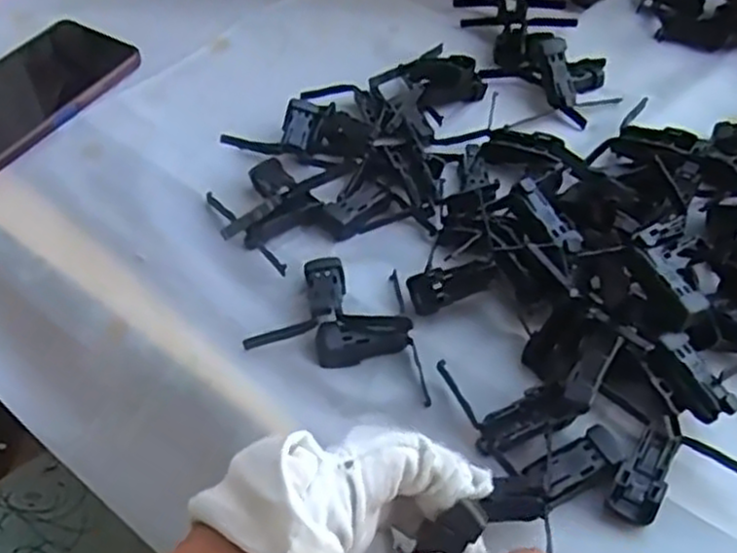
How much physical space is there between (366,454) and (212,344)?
0.162 metres

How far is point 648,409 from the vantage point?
14.14 inches

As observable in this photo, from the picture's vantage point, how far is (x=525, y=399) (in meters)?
0.348

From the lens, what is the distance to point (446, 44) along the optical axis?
54.5 cm

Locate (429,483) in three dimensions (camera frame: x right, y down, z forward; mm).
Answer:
(20, 68, 245)

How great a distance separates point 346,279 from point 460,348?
0.074 m

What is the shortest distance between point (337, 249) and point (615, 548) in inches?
8.10

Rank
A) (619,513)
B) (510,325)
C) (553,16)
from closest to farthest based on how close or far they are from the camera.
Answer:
(619,513)
(510,325)
(553,16)

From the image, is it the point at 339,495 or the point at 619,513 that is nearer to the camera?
the point at 339,495

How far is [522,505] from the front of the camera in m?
0.305

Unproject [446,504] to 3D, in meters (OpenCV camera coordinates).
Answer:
(0.026, 0.076, 0.249)

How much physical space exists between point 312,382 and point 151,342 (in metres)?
0.085

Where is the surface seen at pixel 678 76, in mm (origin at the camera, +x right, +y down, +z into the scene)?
(216, -140, 525)

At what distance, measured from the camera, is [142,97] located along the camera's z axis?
1.651 feet

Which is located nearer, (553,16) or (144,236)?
(144,236)

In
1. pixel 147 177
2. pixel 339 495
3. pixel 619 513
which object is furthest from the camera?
pixel 147 177

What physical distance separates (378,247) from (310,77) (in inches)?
6.46

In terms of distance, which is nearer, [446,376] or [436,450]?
[436,450]

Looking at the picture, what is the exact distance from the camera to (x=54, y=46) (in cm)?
75.2

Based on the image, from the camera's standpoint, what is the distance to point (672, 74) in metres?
0.527

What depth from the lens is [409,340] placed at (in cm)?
37.7

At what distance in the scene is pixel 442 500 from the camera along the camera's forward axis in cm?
24.8

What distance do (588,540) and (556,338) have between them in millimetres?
92
